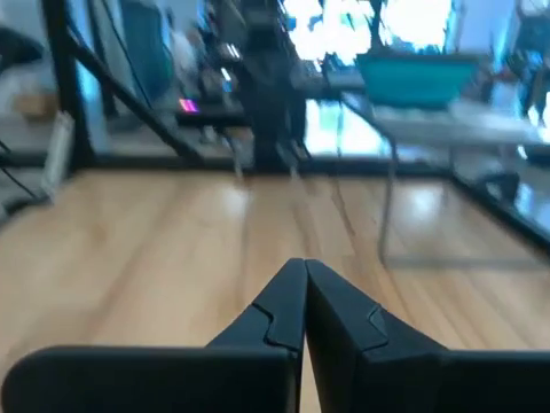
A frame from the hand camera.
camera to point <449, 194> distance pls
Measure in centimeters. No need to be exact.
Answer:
I'd estimate 66 centimeters.
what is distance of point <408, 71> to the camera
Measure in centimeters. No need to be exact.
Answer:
That's 50 centimeters.
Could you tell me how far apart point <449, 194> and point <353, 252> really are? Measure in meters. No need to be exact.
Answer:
0.30 meters or so.
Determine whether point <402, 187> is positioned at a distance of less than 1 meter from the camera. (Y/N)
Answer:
Y
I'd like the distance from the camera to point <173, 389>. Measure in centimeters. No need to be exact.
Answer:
3 centimeters from the camera.
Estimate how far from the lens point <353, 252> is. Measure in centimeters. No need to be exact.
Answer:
Around 46 centimeters.
